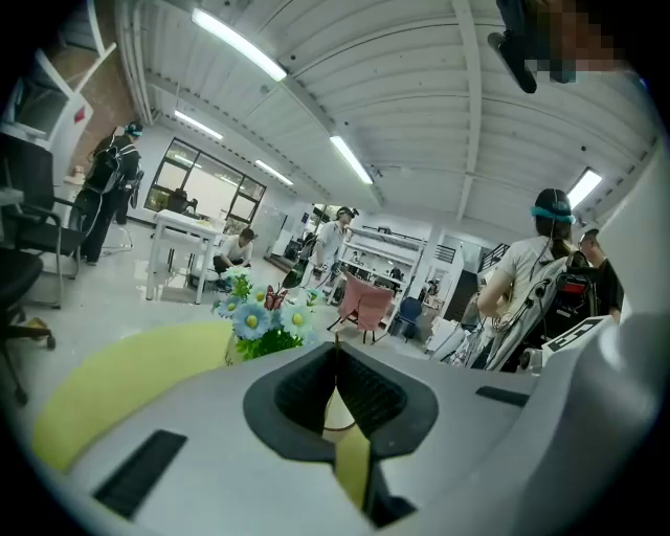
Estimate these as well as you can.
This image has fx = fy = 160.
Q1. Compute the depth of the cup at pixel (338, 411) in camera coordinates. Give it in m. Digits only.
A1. 0.24

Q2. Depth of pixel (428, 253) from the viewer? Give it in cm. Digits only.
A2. 343

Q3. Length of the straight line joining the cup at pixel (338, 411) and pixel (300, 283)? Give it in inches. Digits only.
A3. 67

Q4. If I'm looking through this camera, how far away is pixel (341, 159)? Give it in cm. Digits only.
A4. 313

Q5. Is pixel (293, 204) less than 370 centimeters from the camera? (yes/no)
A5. No.

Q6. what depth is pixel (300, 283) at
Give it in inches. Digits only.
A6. 74

